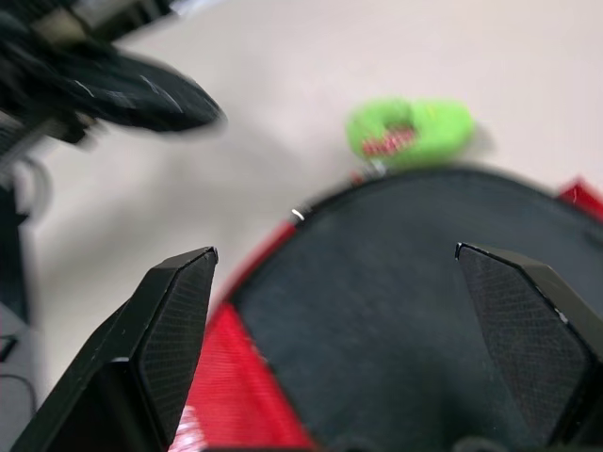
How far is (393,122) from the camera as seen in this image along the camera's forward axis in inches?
9.67

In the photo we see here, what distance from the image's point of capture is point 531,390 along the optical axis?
2.85 inches

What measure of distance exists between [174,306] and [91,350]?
0.054ft

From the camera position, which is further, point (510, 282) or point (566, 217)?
point (566, 217)

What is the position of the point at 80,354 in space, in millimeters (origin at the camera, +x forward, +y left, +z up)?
(62, 36, -22)

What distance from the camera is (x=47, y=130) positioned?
0.15m

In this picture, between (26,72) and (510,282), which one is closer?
(510,282)

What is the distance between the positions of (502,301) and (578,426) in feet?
0.09

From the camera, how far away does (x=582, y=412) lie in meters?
0.06

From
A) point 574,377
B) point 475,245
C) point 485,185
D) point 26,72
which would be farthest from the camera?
point 485,185

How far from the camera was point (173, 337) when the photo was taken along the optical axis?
73 millimetres

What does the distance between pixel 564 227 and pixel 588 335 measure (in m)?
0.15

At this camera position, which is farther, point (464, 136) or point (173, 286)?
point (464, 136)

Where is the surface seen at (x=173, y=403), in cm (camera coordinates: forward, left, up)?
(7.2, 2.4, -3.5)

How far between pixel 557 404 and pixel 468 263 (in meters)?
0.04

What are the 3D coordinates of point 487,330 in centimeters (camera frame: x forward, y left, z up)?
(9.1, -4.7, -2.6)

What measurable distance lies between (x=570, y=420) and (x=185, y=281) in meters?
0.08

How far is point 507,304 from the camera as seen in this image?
8.1 centimetres

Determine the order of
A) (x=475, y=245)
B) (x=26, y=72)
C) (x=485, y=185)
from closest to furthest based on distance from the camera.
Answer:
(x=475, y=245) → (x=26, y=72) → (x=485, y=185)

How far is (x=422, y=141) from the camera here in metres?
0.23

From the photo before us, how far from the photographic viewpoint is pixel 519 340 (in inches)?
3.02

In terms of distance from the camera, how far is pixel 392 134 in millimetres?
239
